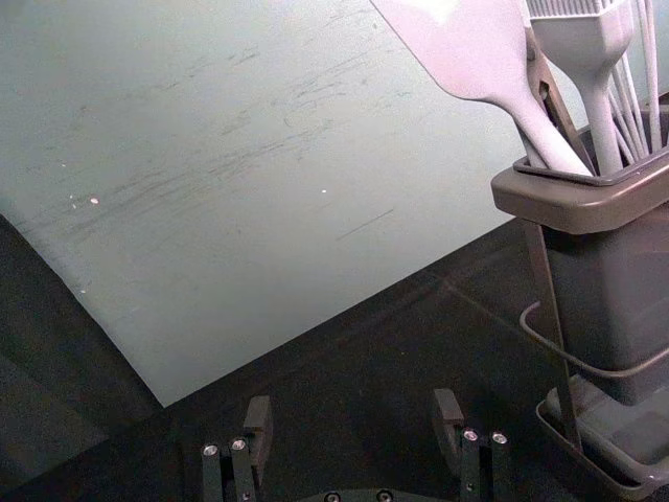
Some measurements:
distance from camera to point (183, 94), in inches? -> 24 inches
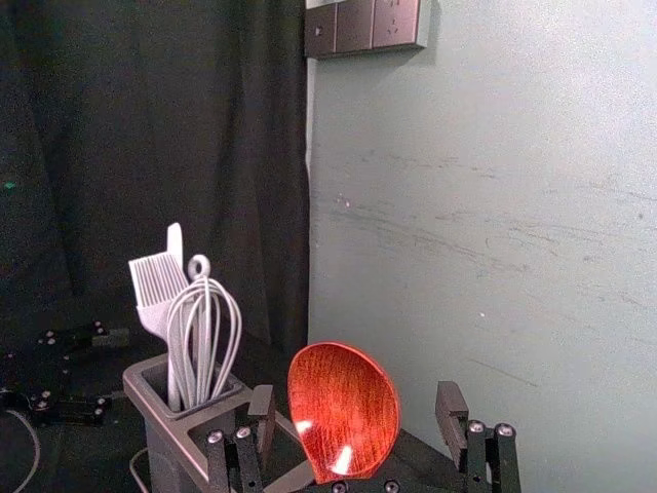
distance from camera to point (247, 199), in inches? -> 36 inches
